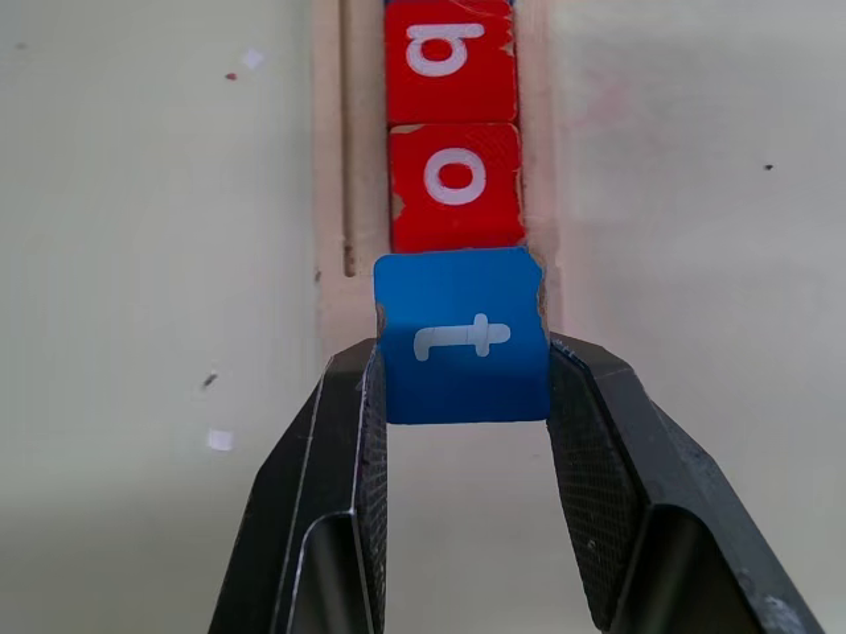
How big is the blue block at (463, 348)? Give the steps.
Real size ≈ 3.0 cm
Edge pixels: (457, 252), (468, 422)
Size in the image = sqrt((468 - 457)^2 + (422 - 252)^2) = 170 px
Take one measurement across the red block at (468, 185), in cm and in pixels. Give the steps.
Real size ≈ 2.9 cm
Edge pixels: (391, 189), (518, 183)
Size in the image = sqrt((518 - 391)^2 + (189 - 183)^2) = 127 px
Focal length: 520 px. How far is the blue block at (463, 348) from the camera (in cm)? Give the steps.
Distance from the camera = focal length * real size / size in the image = 520 * 3.0 / 170 = 9.2 cm
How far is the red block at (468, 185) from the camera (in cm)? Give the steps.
Distance from the camera = focal length * real size / size in the image = 520 * 2.9 / 127 = 11.9 cm
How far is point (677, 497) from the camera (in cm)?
5.8
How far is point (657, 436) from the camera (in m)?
0.064
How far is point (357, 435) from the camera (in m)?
0.067
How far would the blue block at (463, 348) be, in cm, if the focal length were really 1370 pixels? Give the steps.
Distance from the camera = focal length * real size / size in the image = 1370 * 3.0 / 170 = 24.2 cm
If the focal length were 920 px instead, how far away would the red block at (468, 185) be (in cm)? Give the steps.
Distance from the camera = focal length * real size / size in the image = 920 * 2.9 / 127 = 21.0 cm
